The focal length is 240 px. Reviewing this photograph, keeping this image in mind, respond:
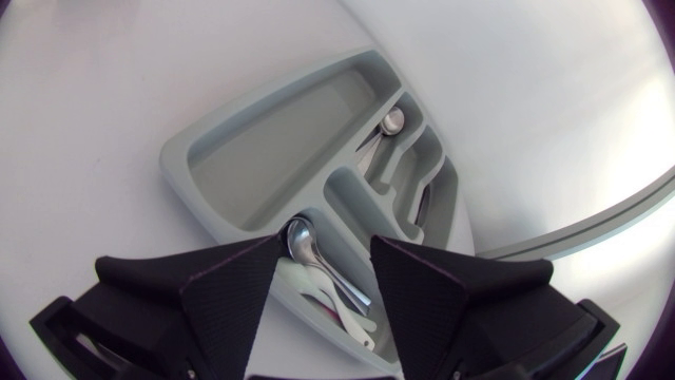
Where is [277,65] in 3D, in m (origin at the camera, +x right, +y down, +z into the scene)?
(-0.060, -0.134, 0.262)

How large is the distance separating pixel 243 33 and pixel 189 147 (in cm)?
19.2

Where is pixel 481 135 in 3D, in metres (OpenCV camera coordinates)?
(0.423, -0.117, 0.557)

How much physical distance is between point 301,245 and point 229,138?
10.3 cm

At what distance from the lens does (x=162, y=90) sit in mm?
158

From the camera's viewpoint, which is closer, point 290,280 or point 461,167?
point 290,280

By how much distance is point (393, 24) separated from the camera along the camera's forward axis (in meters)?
0.50

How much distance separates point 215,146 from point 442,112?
0.59m

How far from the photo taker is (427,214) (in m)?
0.36

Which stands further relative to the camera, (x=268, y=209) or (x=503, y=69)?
(x=503, y=69)

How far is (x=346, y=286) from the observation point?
20.6cm

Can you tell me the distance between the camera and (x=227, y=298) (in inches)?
2.52

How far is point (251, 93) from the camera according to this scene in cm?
16.9

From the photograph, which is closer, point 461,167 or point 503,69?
point 503,69

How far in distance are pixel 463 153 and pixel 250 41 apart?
2.028ft

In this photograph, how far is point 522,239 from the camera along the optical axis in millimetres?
651

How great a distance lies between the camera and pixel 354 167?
0.21 meters

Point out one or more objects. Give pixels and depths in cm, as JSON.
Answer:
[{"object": "organizer", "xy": [254, 170], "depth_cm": 19.5}, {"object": "spoon", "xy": [297, 242], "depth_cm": 17.5}]
